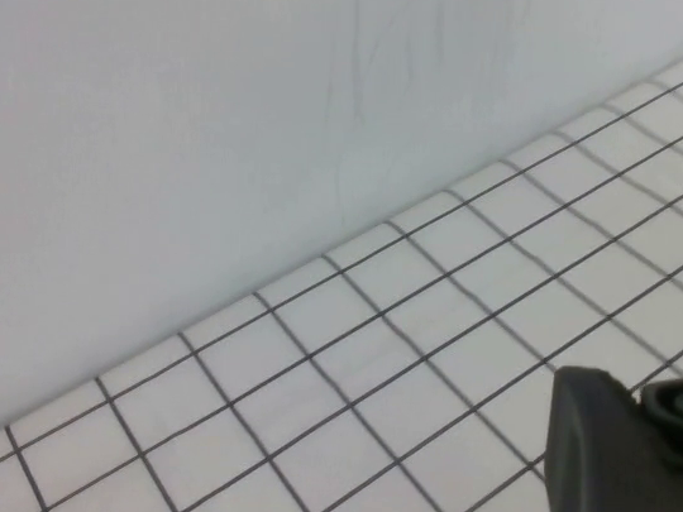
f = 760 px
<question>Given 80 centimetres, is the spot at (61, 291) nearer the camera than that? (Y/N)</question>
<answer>Y.</answer>
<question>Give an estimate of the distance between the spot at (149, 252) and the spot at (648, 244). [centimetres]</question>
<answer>28.8</answer>
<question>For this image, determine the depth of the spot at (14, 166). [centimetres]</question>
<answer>31.9</answer>
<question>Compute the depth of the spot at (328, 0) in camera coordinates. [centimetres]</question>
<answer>36.0</answer>
